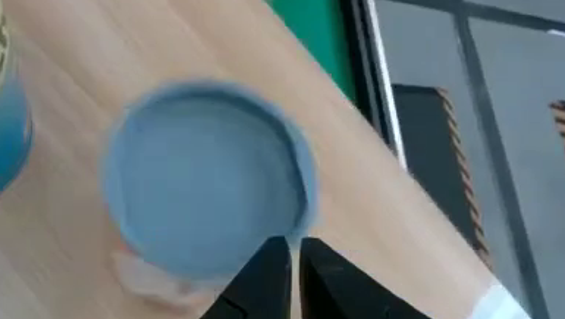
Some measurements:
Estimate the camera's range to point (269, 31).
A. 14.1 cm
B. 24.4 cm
B
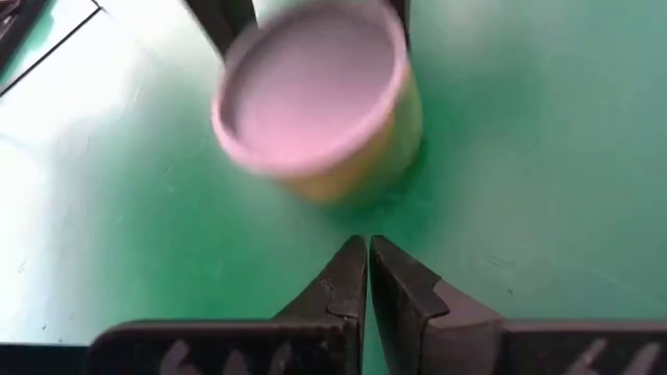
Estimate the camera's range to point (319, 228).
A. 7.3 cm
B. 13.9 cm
B
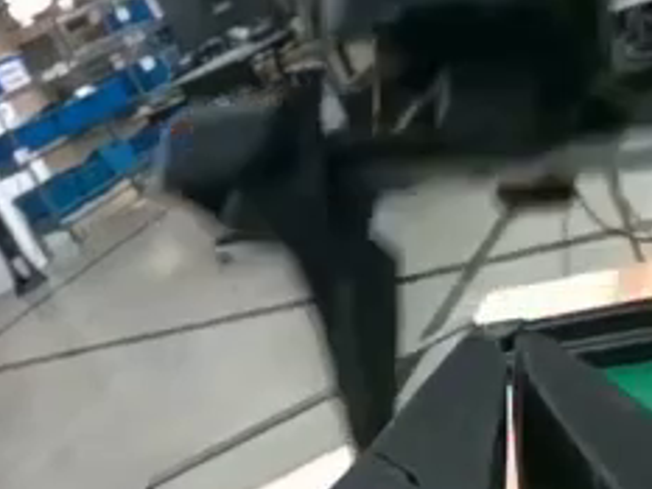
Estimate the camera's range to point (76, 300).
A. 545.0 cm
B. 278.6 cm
A
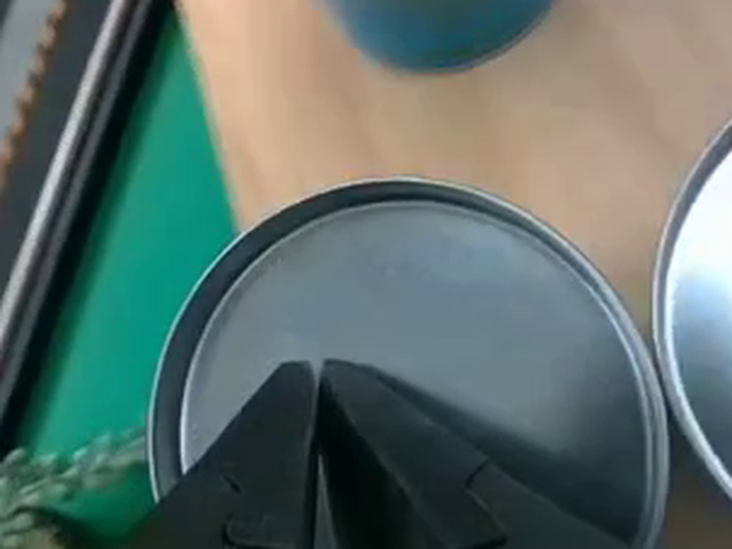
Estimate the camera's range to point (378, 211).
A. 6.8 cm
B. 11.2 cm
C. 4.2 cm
B
